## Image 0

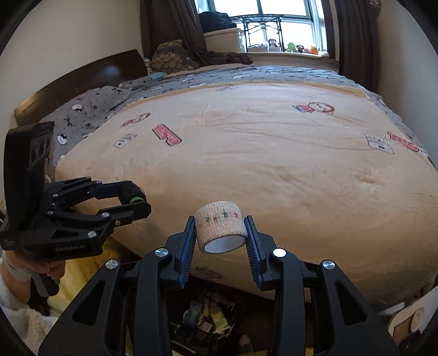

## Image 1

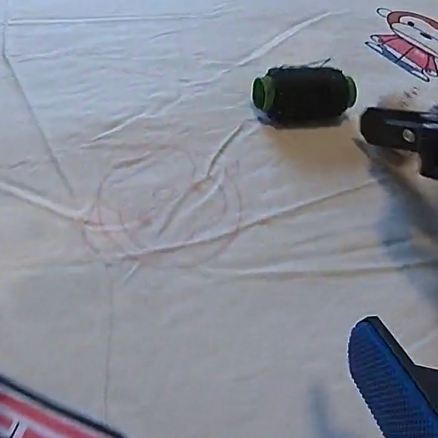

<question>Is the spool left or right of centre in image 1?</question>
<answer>right</answer>
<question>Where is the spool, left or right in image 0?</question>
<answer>left</answer>
